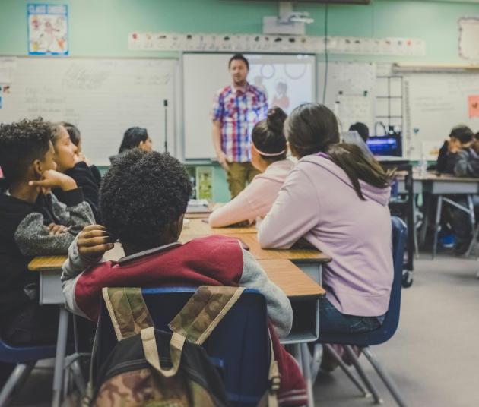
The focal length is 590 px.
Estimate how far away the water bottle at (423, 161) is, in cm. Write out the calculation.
Edges: (422, 141), (423, 176)
True span ≈ 37.1 cm
Span in pixels = √((423 − 422)² + (176 − 141)²) = 35 px
Distance = focal length × true span / span in pixels = 590 × 37.1 / 35 = 625.4 cm
